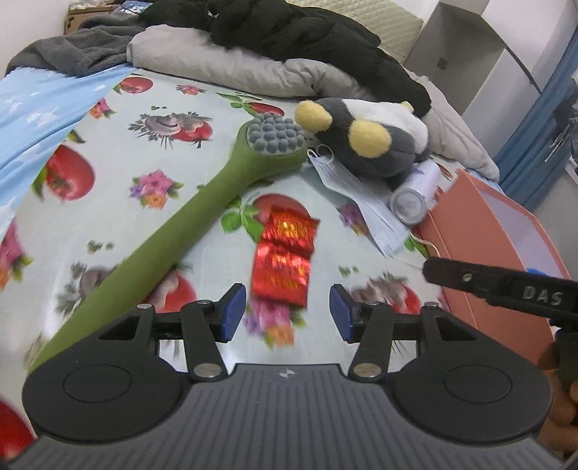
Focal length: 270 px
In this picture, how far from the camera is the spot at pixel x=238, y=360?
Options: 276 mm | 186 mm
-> 186 mm
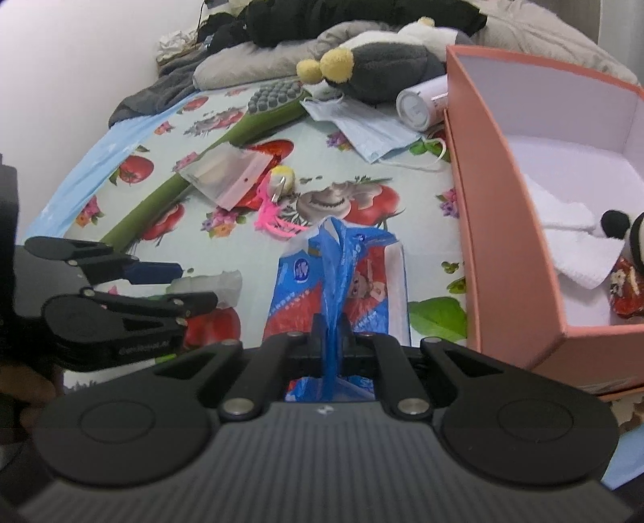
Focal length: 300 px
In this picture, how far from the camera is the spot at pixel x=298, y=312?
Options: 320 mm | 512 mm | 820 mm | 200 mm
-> 200 mm
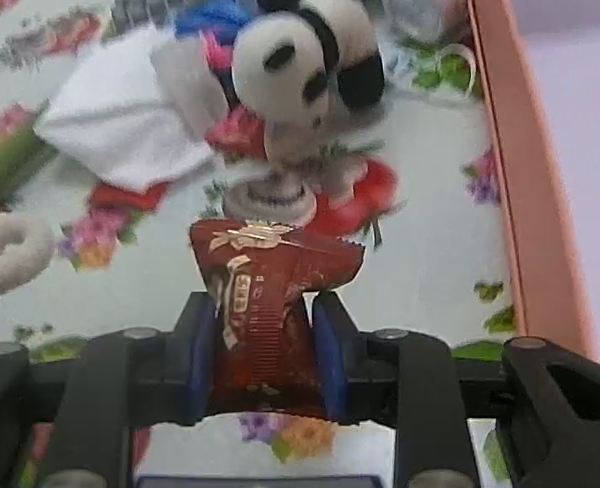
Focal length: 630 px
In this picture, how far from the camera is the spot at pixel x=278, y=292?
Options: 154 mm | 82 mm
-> 154 mm
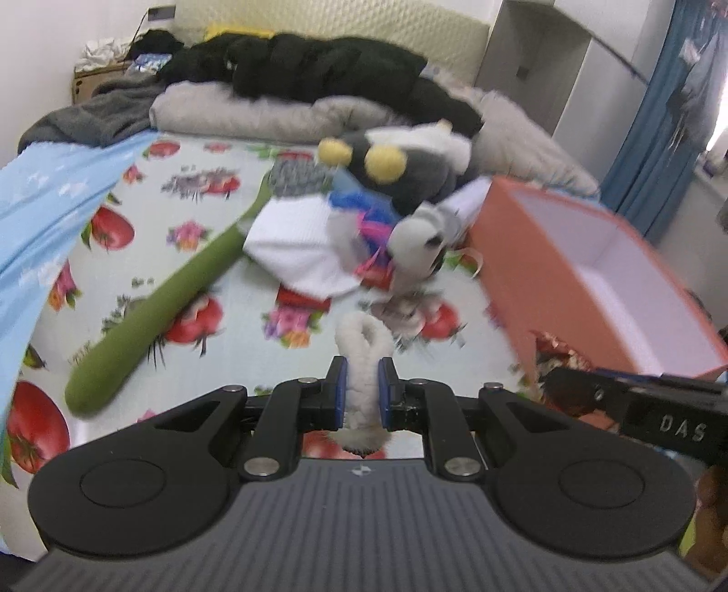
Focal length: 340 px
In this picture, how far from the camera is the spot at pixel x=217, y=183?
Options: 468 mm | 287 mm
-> 468 mm
